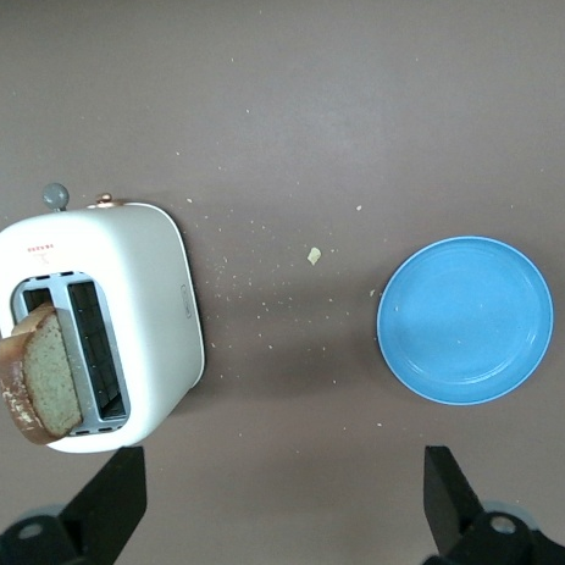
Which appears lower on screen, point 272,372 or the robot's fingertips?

the robot's fingertips

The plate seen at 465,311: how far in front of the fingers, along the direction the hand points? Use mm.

approx. 387 mm

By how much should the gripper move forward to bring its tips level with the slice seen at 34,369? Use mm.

approx. 206 mm

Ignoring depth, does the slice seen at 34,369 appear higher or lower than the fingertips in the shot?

higher

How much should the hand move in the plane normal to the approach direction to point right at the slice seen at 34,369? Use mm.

left: 214 mm, down: 29 mm

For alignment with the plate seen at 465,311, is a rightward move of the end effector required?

yes

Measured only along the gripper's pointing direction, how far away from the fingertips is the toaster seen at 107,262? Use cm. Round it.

approx. 24 cm

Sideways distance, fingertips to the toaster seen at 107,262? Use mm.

left: 168 mm

